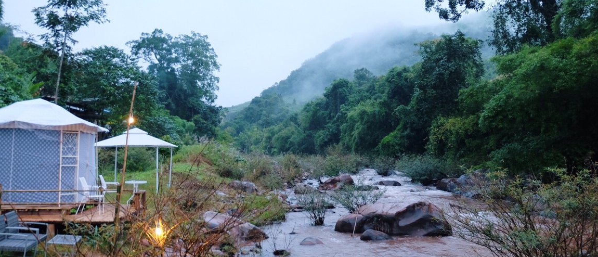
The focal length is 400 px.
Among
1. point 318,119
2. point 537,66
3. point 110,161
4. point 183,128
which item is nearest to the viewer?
point 537,66

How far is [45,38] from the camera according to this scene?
19380 mm

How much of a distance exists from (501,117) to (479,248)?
311 inches

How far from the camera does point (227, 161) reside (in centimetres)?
1986

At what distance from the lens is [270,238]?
9.10 meters

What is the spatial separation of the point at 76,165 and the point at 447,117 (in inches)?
826

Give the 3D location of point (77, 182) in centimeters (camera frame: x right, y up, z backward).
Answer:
(-507, -123, -890)

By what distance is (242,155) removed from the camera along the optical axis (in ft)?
79.2

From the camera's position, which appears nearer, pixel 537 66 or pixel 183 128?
pixel 537 66

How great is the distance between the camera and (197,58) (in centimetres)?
4079

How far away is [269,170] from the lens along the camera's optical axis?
1976 centimetres

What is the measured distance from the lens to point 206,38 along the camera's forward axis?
139ft

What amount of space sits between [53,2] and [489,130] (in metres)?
21.7

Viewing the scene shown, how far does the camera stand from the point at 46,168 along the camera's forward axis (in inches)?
333

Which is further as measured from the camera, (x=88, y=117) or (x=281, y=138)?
(x=281, y=138)

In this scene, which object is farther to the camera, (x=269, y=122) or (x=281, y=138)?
(x=269, y=122)

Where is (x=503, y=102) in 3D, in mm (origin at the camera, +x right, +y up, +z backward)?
(6747, 865, -13275)

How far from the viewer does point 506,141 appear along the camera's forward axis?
56.0 ft

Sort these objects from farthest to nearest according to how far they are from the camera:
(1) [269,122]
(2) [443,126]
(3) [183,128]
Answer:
1. (1) [269,122]
2. (3) [183,128]
3. (2) [443,126]

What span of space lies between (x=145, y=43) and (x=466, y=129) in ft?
109

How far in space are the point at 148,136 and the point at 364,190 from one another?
7.02 meters

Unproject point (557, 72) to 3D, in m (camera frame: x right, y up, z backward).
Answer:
(7.19, 1.57, -11.22)

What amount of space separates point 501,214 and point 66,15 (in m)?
21.0
